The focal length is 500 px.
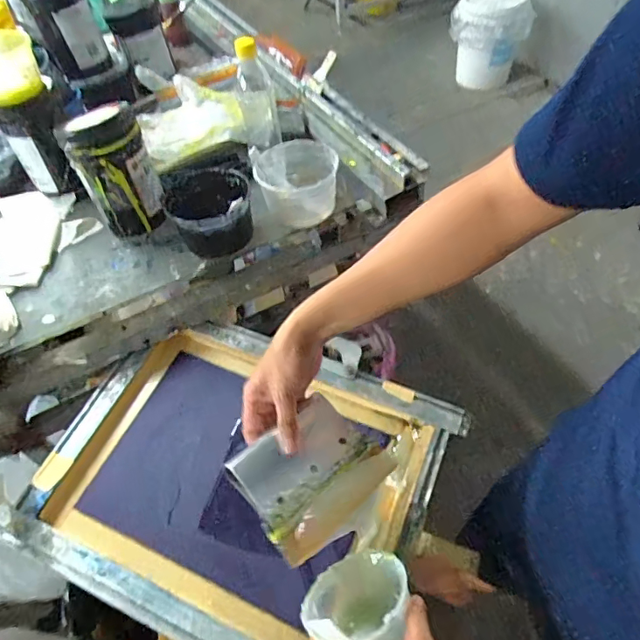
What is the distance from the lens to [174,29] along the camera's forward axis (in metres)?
1.248

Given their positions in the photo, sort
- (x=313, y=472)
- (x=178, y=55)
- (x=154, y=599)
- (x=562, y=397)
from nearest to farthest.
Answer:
(x=313, y=472), (x=154, y=599), (x=178, y=55), (x=562, y=397)

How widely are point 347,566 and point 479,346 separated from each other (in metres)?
1.452

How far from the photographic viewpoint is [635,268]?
1.739m

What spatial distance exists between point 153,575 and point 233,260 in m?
0.444

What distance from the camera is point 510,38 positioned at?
7.601 ft

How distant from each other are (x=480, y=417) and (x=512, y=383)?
177 mm

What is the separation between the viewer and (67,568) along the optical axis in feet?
2.010

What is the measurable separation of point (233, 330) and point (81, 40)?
2.257ft

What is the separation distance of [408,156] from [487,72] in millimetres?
1917

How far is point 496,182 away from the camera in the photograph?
0.422 metres

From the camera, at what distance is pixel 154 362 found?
791 mm

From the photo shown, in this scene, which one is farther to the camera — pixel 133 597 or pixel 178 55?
pixel 178 55

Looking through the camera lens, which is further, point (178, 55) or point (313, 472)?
point (178, 55)

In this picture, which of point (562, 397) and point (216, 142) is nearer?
point (216, 142)

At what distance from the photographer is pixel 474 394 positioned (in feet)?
6.142

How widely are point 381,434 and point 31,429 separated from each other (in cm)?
52.3

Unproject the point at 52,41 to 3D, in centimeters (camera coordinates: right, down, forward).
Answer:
(-60.6, -63.2, 112.4)

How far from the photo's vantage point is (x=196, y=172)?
31.03 inches

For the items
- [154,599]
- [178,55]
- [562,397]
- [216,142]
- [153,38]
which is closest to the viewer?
[154,599]

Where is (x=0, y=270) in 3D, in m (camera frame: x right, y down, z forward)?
(-0.498, -0.077, 0.772)

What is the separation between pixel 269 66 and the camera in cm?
107.4

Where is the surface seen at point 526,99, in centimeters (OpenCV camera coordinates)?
(102.8, -109.8, 246.5)
